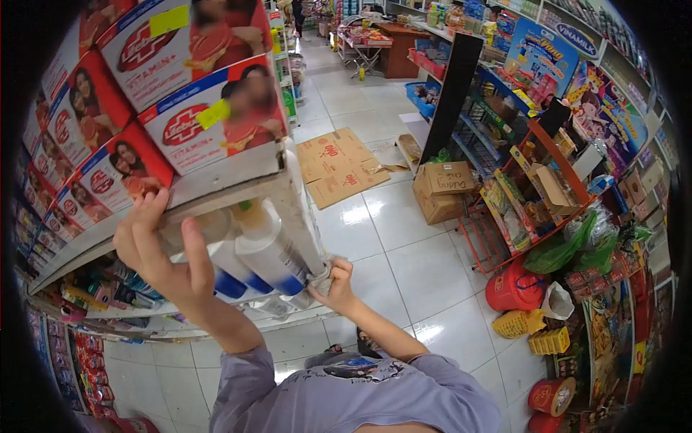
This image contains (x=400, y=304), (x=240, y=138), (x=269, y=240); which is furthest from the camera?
(x=400, y=304)

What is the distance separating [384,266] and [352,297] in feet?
3.320

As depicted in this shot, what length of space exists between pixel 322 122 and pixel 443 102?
129.3 cm

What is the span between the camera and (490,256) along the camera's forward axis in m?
1.322

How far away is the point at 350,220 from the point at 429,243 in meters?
0.571

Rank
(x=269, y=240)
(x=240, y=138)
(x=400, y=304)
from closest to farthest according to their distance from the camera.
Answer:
(x=240, y=138) → (x=269, y=240) → (x=400, y=304)

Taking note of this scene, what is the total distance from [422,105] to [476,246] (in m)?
1.021

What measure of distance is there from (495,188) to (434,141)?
49.4 centimetres

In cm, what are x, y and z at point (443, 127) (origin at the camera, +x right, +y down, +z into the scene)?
(58.4, -57.4, 120.0)

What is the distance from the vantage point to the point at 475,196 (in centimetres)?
139.8

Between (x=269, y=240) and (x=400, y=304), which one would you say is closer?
(x=269, y=240)

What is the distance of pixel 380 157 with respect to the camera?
176.3cm

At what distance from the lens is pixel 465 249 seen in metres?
1.378

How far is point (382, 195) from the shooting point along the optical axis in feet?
5.341

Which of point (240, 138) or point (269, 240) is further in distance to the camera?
point (269, 240)

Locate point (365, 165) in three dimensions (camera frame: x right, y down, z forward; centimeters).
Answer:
(13.1, -43.1, 172.1)

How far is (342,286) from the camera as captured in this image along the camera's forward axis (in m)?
0.334

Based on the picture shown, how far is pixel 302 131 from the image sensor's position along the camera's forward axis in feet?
6.420

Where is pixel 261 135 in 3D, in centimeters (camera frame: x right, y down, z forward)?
(-5.8, -5.6, 13.0)

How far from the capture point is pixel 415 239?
1.435 m

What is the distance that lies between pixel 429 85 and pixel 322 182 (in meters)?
1.111

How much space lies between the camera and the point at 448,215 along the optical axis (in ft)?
4.659
